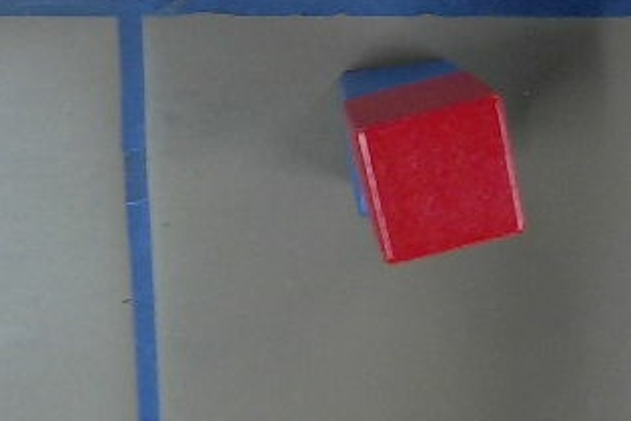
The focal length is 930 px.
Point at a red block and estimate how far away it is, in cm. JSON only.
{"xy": [431, 141], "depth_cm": 30.2}
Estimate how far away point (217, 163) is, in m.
0.401
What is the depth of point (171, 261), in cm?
41.3
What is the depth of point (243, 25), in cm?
38.4
